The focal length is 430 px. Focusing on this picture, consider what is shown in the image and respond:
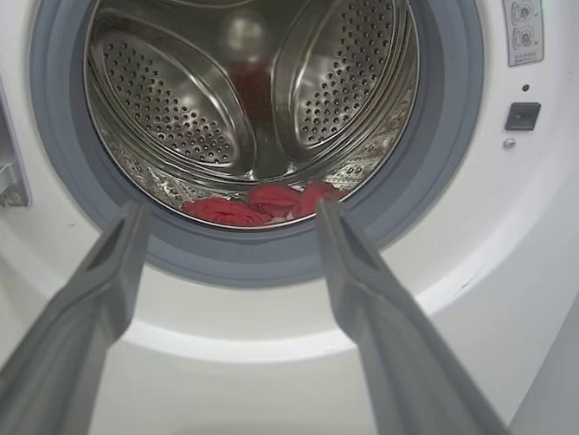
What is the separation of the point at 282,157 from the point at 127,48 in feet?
1.063

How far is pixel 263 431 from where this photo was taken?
0.514 m

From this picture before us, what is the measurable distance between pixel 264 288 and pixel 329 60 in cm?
43.5

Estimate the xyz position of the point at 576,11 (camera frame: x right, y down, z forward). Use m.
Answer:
(0.199, -0.143, 0.303)

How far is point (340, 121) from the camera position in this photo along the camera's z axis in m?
0.755

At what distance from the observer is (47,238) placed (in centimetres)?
36.8

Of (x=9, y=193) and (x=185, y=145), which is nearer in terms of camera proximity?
(x=9, y=193)

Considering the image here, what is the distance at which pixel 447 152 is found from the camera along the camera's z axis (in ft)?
1.182

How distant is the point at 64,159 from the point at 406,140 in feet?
0.983

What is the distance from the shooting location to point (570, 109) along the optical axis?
13.44 inches

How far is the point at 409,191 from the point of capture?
37.9cm

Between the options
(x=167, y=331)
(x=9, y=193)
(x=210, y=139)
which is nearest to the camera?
(x=9, y=193)

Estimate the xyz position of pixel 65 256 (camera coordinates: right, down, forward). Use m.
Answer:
(-0.210, 0.038, 0.381)

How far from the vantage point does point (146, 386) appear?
1.489 ft

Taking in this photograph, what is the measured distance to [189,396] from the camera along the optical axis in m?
0.469

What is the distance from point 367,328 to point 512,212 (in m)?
0.366

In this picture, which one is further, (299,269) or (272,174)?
(272,174)

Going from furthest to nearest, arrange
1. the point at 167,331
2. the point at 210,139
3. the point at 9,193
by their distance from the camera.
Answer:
the point at 210,139 > the point at 167,331 > the point at 9,193

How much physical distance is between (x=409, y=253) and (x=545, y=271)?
121 millimetres

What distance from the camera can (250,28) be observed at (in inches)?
25.52

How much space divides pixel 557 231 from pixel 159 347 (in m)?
0.381

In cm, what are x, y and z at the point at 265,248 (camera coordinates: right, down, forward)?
(-2.6, 3.1, 43.7)

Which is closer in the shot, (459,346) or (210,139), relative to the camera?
(459,346)
